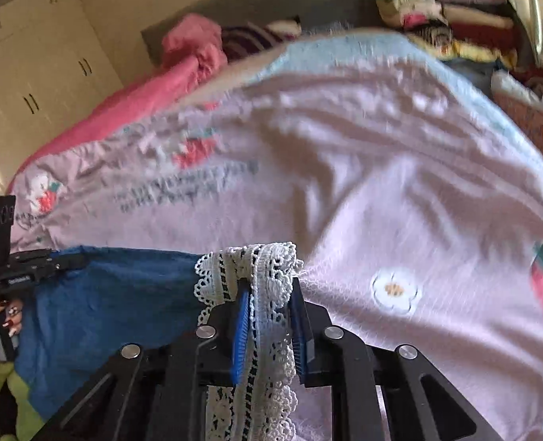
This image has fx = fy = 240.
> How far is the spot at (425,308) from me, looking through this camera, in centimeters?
It's roughly 11.3 centimeters from the lens.
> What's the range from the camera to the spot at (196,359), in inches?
2.4 inches, roughly.
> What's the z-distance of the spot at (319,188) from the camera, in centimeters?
It's about 21.1 centimeters away.
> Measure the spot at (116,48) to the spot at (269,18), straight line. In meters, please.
Looks like 1.838 meters.
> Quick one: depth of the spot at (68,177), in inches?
Somewhere near 21.1 inches.
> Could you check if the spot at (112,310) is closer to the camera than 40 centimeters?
yes
